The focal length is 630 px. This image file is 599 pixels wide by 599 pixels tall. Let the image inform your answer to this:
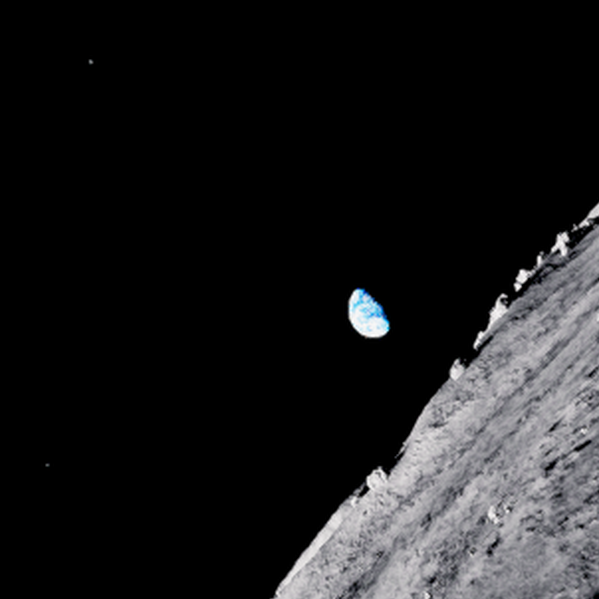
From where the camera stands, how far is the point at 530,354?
64.3m

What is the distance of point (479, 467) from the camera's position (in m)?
35.6

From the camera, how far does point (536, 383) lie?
1626 inches

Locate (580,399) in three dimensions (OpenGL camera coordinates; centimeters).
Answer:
(1002, -359, -2132)

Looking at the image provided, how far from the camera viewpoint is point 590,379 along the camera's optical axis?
22703 mm

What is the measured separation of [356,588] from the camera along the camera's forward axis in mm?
50872

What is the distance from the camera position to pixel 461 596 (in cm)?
1475

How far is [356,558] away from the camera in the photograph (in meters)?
71.3

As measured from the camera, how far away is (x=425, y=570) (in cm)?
2490

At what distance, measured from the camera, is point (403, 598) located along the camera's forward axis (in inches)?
977

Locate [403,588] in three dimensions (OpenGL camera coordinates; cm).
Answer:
(487, -1334, -2724)
